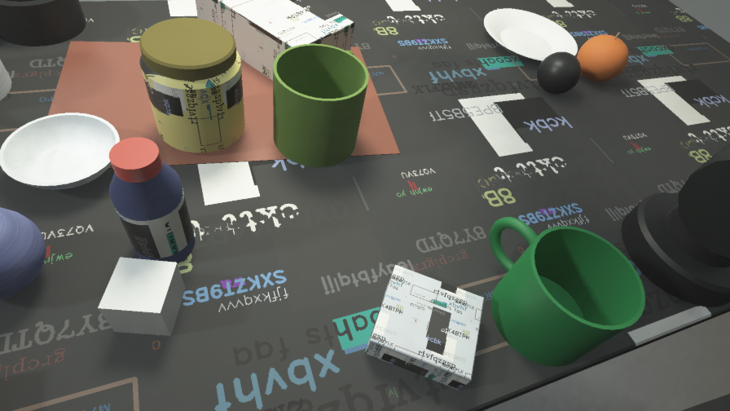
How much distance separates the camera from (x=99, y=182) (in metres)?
0.398

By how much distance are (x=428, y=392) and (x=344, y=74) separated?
0.319m

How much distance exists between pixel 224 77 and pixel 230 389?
26.1 cm

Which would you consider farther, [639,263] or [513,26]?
[513,26]

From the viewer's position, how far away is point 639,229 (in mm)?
433

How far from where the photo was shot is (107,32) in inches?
21.25

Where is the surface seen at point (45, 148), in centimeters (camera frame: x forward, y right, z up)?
(40.2, -29.9, 5.4)

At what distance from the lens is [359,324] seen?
0.353 m

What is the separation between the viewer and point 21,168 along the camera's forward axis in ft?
1.239

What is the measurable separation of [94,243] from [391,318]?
25.4 cm

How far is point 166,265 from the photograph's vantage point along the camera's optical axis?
1.032 ft

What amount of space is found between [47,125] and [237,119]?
0.564 ft

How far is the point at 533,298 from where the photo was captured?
322 millimetres

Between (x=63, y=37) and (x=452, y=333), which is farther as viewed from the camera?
(x=63, y=37)

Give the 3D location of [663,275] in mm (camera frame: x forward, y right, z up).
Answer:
(416, 288, -67)

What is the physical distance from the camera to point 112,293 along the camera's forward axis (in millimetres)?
295

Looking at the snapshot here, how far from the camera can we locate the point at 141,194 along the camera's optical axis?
0.960 ft

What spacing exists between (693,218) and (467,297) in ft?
0.726

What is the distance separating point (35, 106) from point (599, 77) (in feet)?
2.346

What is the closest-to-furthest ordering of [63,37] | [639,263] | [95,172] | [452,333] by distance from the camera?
[452,333], [95,172], [639,263], [63,37]

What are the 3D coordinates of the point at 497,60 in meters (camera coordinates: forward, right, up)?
(0.653, 0.201, 0.219)

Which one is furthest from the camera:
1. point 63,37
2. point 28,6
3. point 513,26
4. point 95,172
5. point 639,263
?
point 513,26
